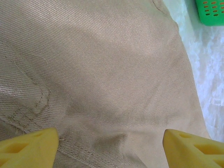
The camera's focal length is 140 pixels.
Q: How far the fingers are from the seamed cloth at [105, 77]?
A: approximately 7.3 cm
